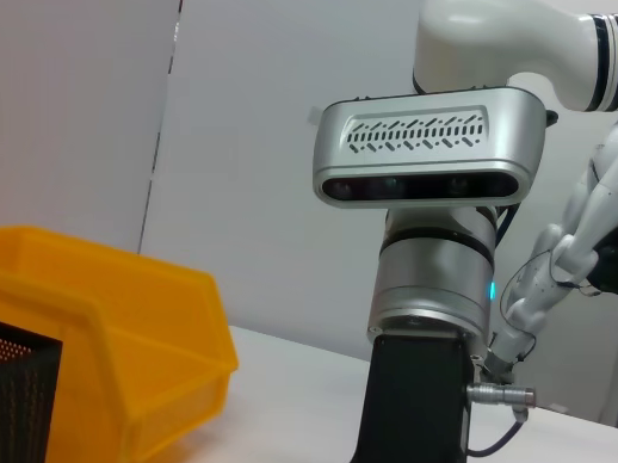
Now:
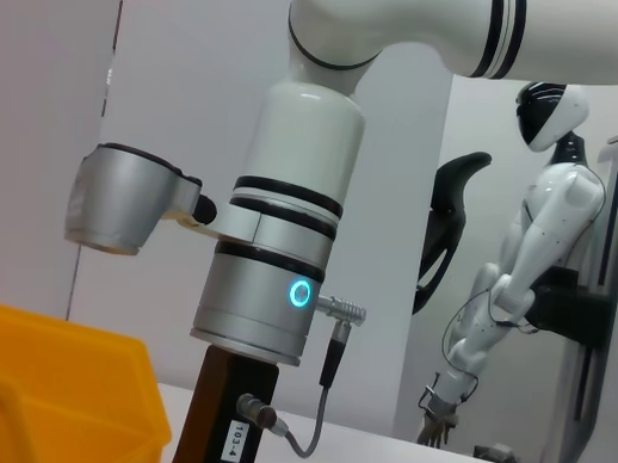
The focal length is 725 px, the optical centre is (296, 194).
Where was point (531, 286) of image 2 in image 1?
[595, 248]
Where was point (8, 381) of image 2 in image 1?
[91, 301]
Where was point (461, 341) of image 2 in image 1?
[519, 301]
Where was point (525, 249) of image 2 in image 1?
[590, 210]
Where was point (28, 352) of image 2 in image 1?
[104, 283]
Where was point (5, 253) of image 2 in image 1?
[80, 195]
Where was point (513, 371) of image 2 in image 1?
[573, 333]
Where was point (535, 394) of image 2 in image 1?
[594, 356]
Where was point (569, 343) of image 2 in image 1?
out of view
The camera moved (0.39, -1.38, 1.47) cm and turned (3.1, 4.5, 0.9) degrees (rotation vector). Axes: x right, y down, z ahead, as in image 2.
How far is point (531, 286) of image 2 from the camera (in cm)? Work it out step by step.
Match in image 1: (595, 248)
Lens distortion: small
Without the rotation = (595, 248) rotated by (-3.1, -4.5, -0.9) degrees = (533, 281)
Disparity in y = 281 - 286 = -5 px, too small to triangulate
Depth by eye ~ 201.8 cm
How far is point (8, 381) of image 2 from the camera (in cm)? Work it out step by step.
Match in image 1: (91, 301)
Lens distortion: small
Without the rotation = (91, 301) rotated by (-3.1, -4.5, -0.9) degrees = (28, 349)
Disparity in y = 349 - 381 = -32 px
Pixels from centre = 349 - 194 = 155 px
Depth = (focal length * move down - pixels from centre * move ahead) / disparity = (725 * (-1.38) - 155 * 1.47) / (-32) = (-1000.5 - 227.85) / (-32) = -1228.35 / (-32) = 38.4 cm
